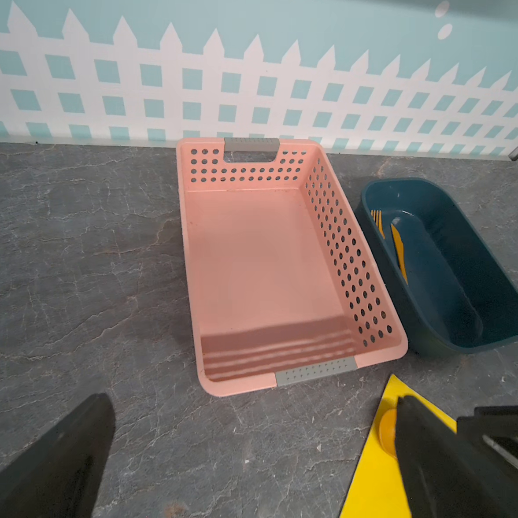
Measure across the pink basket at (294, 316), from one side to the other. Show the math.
True size ≈ 22.7 cm
Edge pixels: (186, 269), (368, 247)
Size in the image = √((368 − 186)² + (269 − 247)²) = 183 px
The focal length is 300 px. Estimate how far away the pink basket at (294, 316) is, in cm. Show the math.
Distance = focal length × true size ÷ size in the image = 300 × 22.7 ÷ 183 = 37.2 cm
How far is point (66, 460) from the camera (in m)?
0.07
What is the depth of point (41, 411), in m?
0.28
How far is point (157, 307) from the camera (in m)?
0.35
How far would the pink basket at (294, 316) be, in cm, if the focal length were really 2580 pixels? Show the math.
Distance = focal length × true size ÷ size in the image = 2580 × 22.7 ÷ 183 = 320.0 cm
